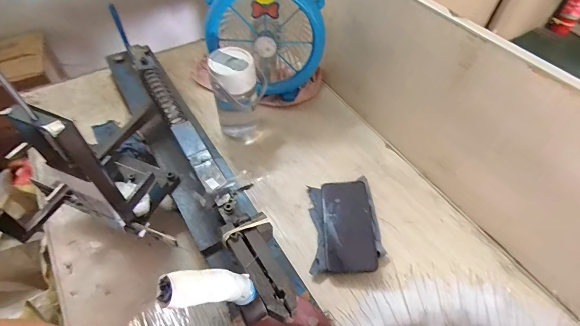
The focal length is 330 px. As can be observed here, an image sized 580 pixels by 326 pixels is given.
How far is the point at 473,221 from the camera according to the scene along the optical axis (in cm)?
56.0

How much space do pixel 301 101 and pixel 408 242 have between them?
1.205 ft

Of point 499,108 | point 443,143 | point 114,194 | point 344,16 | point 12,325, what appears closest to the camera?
point 12,325

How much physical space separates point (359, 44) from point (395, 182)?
28.1cm

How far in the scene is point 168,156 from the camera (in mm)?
684

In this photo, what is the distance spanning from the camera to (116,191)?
417 millimetres

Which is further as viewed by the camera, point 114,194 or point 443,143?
point 443,143

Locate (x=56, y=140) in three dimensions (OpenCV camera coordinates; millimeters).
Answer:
(-223, -21, 317)

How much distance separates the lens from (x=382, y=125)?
2.247ft

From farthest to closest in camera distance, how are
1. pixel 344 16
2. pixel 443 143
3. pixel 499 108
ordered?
pixel 344 16 → pixel 443 143 → pixel 499 108

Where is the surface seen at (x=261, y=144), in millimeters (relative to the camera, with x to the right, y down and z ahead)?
(-58, -37, 668)

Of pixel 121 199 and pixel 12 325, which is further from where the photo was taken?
pixel 121 199

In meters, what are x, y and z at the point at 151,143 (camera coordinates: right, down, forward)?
(-0.269, -0.038, 0.646)

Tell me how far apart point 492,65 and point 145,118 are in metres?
0.550

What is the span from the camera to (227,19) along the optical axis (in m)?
0.710

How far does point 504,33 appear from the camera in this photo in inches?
85.25

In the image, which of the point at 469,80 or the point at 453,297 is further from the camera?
the point at 469,80

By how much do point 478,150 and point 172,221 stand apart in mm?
518

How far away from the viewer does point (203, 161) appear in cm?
41.7

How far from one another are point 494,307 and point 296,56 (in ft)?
1.946

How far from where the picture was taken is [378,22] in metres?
0.599

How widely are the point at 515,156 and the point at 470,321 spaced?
9.62 inches

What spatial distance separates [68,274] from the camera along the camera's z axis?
49.6 cm
